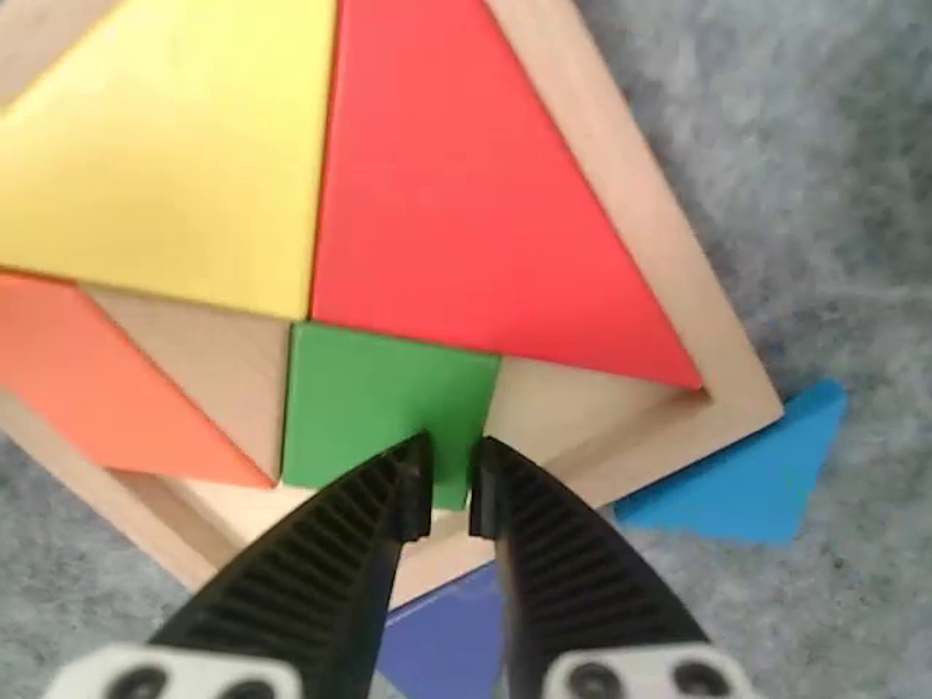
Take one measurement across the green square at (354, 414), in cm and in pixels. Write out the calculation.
True span ≈ 3.5 cm
Edges: (286, 402), (478, 436)
Span in the image = √((478 - 286)² + (436 - 402)²) = 195 px
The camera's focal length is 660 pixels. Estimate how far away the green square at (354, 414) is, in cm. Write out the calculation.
Distance from the camera = focal length × true span / span in the image = 660 × 3.5 / 195 = 11.8 cm
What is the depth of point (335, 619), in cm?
8.2
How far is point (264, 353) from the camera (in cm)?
11.5
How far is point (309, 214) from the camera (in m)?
0.101
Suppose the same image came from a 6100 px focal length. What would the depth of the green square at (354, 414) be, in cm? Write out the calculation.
Distance from the camera = focal length × true span / span in the image = 6100 × 3.5 / 195 = 109.5 cm
